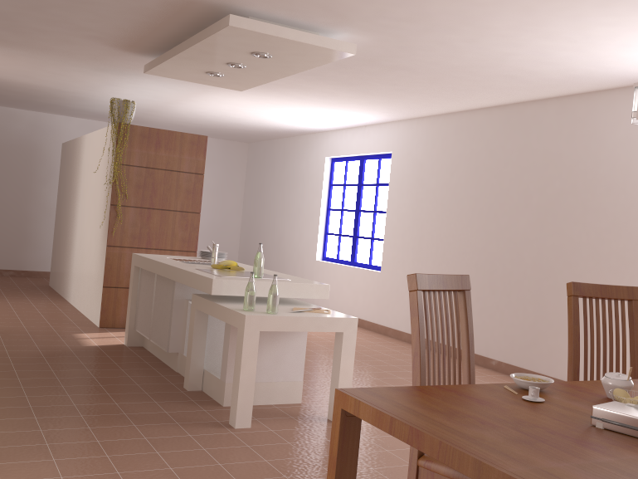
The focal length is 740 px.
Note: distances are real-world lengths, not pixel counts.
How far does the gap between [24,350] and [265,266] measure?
6.09 m

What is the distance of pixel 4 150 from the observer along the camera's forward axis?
11158 mm

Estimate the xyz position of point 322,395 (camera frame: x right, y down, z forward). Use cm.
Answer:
(3, 110, 519)

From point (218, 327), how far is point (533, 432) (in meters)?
3.32

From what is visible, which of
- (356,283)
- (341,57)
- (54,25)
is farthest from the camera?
(356,283)

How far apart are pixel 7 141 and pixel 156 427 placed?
8.37 meters

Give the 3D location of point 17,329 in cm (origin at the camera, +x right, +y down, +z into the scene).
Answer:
(-273, 81, 683)

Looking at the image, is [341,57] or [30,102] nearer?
[341,57]

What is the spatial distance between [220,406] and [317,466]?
1.18 metres

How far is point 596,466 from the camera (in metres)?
1.51

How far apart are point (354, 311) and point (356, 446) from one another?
7130mm

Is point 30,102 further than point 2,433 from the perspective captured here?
Yes

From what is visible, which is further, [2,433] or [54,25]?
[54,25]

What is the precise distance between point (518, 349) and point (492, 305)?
529 mm

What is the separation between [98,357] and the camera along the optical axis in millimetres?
5872

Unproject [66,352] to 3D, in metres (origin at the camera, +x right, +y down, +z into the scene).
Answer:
(-1.99, 0.89, 5.96)

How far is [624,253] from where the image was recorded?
18.2ft

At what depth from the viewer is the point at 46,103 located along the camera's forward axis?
33.5 ft

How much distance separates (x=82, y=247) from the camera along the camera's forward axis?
27.7 ft

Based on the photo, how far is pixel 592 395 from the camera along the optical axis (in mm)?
2258

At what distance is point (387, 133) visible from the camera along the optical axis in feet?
28.8

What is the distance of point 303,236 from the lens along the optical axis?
34.9 ft

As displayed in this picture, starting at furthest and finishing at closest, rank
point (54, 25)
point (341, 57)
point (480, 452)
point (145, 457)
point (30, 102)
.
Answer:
point (30, 102) → point (54, 25) → point (341, 57) → point (145, 457) → point (480, 452)
